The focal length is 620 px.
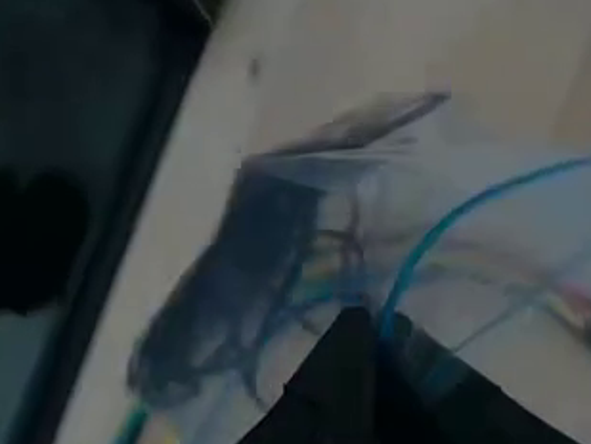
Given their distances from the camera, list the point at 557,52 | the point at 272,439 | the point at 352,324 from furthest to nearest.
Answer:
the point at 557,52, the point at 352,324, the point at 272,439

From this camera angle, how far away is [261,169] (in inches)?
11.30

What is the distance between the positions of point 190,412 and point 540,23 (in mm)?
238

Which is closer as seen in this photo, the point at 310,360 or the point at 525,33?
the point at 310,360

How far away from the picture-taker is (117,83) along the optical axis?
0.938ft

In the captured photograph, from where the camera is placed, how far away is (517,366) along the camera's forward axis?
0.28 metres

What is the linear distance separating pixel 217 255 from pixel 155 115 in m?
0.07

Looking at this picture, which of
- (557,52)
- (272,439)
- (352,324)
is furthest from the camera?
(557,52)

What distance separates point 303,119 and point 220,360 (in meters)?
0.12

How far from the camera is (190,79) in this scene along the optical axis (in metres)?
0.28

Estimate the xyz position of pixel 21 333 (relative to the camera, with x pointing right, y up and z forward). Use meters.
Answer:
(-0.126, -0.052, 0.287)

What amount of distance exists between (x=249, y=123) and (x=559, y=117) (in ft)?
0.46

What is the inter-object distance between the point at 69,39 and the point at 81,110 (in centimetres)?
3.3

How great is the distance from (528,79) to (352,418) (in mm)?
250

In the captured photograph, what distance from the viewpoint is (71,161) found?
0.29 metres

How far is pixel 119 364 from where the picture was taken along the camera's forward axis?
0.28 meters

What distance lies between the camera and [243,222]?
0.29m

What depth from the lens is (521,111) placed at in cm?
27.8

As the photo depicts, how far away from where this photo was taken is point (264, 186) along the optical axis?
0.946ft

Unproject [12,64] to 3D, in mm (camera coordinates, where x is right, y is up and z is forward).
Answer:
(-131, 73, 289)

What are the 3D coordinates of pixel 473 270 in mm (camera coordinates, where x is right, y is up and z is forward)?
(81, -22, 281)

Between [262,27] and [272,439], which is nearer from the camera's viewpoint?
[272,439]

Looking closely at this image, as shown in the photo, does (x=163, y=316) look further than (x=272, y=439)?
Yes
